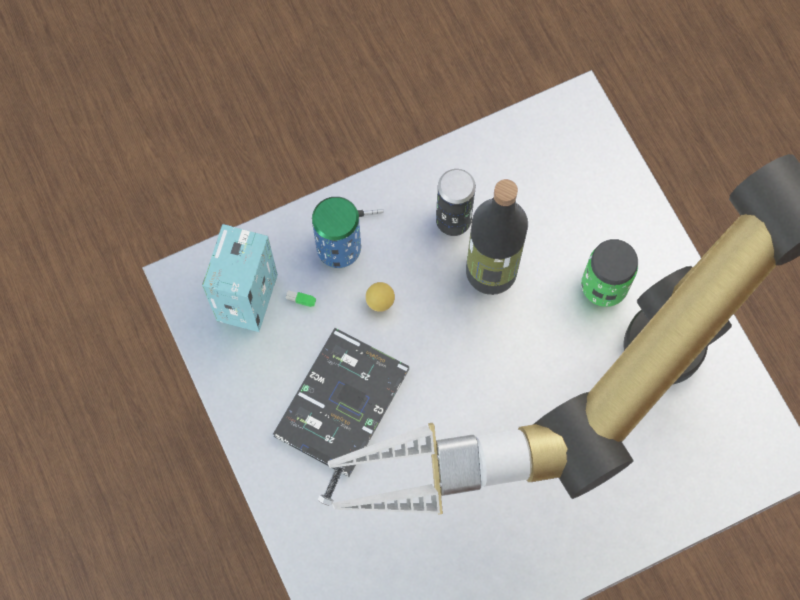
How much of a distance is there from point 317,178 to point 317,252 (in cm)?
92.0

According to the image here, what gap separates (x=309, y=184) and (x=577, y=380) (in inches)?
43.37

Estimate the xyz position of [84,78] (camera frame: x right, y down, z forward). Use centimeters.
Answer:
(-68.1, -47.8, 301.9)

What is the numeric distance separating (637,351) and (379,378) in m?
0.466

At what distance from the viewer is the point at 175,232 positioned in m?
2.906

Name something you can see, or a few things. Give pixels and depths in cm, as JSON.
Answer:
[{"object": "can", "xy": [337, 231], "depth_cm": 193.9}, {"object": "box", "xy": [240, 278], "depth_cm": 187.7}]

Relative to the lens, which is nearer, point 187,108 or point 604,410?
point 604,410

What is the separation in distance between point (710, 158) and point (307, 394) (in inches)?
52.42

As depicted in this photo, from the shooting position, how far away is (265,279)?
1.961m

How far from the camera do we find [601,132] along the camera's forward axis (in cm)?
212.0

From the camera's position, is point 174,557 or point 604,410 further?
point 174,557

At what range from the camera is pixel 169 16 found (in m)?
3.066

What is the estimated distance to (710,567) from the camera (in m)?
2.686

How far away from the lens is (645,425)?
1.976 m

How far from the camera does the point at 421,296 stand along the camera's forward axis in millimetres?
2037

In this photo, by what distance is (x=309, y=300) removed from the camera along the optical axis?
2.021 metres

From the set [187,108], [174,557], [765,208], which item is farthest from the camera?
[187,108]

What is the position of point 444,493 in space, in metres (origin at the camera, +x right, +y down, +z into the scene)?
(0.052, 0.226, 1.635)
